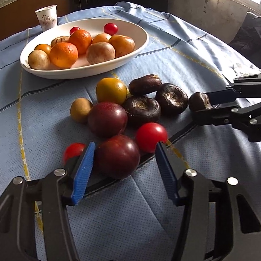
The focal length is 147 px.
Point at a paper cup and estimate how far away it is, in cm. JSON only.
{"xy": [46, 17], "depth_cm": 33.6}
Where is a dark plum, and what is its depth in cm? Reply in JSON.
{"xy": [117, 156], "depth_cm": 10.8}
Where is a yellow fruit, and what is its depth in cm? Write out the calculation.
Location: (111, 91)
Edge pixels: (95, 88), (128, 92)
Apparent span = √((128 - 95)² + (92 - 88)²) = 33 px
True span ≈ 3.7 cm
Depth = focal length · true span / apparent span = 147 · 3.7 / 33 = 16.5 cm
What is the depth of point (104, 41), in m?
0.234
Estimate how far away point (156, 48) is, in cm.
29.1
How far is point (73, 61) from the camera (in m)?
0.213
